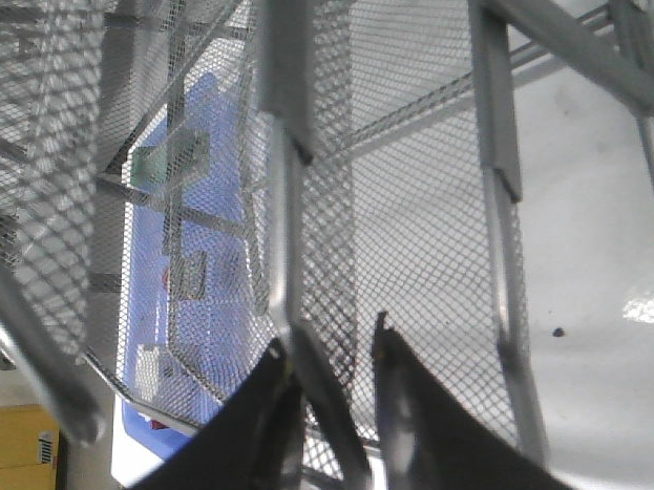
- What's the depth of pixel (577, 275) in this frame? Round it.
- 0.19 metres
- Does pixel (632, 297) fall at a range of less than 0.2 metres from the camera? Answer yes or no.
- yes
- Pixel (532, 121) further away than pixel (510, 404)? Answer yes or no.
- yes
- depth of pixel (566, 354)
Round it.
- 0.19 metres
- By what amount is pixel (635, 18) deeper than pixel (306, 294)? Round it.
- 0.07 metres
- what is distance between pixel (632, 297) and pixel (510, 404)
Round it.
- 0.07 metres
